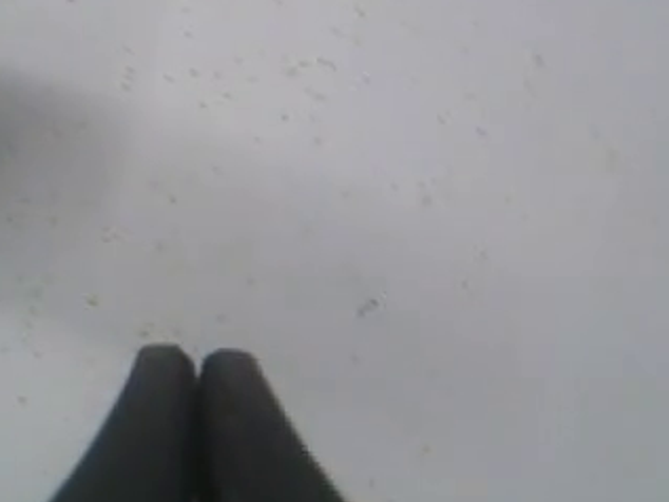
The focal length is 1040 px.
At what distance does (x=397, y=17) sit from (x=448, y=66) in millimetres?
25

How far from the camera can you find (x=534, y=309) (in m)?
0.366

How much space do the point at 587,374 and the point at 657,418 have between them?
0.027 m

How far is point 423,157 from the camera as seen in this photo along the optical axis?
0.367 meters

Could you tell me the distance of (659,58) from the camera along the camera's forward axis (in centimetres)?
39.1

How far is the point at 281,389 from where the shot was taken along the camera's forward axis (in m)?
0.344

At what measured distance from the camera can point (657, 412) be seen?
1.210 feet

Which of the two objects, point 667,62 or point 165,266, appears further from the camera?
point 667,62

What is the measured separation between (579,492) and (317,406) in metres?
0.090

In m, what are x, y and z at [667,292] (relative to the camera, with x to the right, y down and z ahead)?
(0.113, 0.014, 0.377)

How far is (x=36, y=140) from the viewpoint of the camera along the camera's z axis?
340 mm

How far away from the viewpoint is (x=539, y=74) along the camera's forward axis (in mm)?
381

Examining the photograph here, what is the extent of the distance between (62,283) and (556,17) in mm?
200

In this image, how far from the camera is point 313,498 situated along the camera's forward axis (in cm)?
9.5

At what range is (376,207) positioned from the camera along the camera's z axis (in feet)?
1.183

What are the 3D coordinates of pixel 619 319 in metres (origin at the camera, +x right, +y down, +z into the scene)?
(0.096, 0.023, 0.372)

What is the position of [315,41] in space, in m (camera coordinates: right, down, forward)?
(-0.007, -0.074, 0.366)

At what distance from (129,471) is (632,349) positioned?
300mm

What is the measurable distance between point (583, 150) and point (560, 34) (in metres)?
0.043
